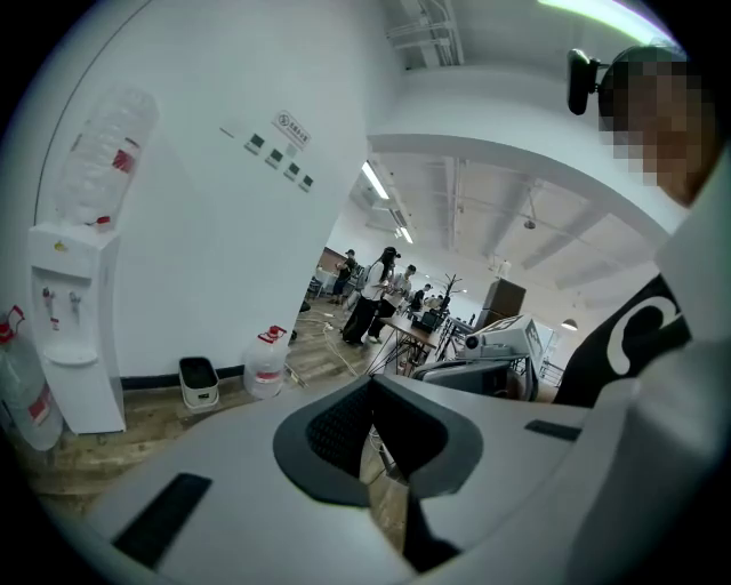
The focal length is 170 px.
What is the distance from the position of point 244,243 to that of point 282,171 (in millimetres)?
483

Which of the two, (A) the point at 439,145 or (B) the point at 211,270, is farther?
(A) the point at 439,145

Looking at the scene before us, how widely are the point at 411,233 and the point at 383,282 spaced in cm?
336.1

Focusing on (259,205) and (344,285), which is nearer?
(259,205)

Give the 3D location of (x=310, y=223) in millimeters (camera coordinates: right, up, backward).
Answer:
(-429, 502, -1186)

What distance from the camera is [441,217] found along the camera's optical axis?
4.504 metres

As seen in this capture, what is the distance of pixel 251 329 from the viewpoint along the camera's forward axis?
3.556 feet

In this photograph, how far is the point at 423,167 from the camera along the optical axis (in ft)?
9.857

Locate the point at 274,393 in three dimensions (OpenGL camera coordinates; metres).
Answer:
(-0.691, -0.754, -1.075)

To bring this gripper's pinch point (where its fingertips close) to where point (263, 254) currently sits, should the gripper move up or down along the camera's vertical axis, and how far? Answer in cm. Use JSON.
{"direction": "up", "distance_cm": 28.9}

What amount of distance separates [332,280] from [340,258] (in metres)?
0.700

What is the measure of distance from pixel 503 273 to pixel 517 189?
312.5cm

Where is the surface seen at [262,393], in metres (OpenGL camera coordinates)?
(-0.747, -0.718, -0.999)

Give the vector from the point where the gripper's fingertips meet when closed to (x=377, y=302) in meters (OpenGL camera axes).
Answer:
(0.134, -0.116, -2.615)

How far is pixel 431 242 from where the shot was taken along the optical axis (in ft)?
17.608

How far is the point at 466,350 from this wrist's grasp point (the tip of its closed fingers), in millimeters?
167

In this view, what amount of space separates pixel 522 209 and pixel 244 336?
494.1 centimetres

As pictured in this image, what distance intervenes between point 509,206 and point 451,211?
1.410 meters

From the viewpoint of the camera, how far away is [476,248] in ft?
16.240

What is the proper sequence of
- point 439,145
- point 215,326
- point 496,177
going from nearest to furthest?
1. point 215,326
2. point 439,145
3. point 496,177

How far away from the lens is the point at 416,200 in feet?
13.921

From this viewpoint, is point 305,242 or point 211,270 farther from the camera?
point 305,242

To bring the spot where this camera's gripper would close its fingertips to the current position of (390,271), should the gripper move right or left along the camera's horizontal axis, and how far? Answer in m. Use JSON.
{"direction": "right", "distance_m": 0.335}

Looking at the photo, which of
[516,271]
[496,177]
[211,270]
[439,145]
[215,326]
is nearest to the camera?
[211,270]

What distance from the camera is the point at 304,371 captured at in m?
1.560

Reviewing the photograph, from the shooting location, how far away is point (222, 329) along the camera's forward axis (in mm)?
887

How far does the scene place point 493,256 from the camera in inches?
187.43
